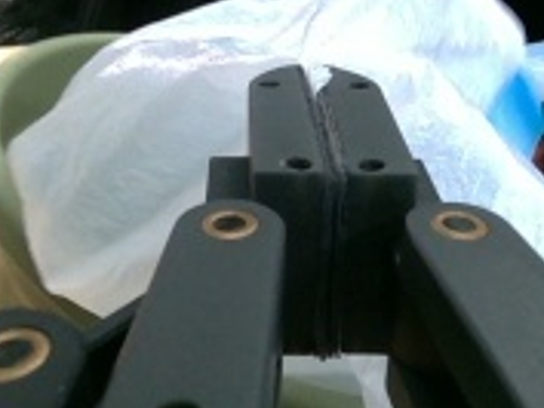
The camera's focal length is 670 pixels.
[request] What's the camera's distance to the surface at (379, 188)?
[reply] 8.9 cm or so.
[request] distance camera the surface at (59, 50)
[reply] Somewhere near 25.9 cm.
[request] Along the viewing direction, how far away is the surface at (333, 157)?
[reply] About 9.5 cm.
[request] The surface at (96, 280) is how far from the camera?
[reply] Looks like 16.0 cm.
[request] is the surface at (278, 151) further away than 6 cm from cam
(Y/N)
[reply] Y
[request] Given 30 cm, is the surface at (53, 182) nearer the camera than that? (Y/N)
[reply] Y
